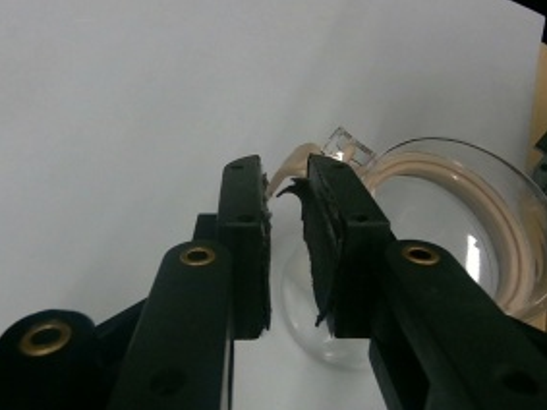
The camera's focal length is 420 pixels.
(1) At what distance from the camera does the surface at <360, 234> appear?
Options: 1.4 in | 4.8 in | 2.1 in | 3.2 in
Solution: 3.2 in
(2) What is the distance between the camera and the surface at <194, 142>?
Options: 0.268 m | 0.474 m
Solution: 0.268 m
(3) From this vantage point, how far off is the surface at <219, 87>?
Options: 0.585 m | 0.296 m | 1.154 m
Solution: 0.296 m
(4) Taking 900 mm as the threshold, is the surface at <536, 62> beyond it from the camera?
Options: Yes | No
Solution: No
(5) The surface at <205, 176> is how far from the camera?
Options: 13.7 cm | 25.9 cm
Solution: 25.9 cm
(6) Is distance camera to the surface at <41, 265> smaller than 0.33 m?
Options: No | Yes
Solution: Yes
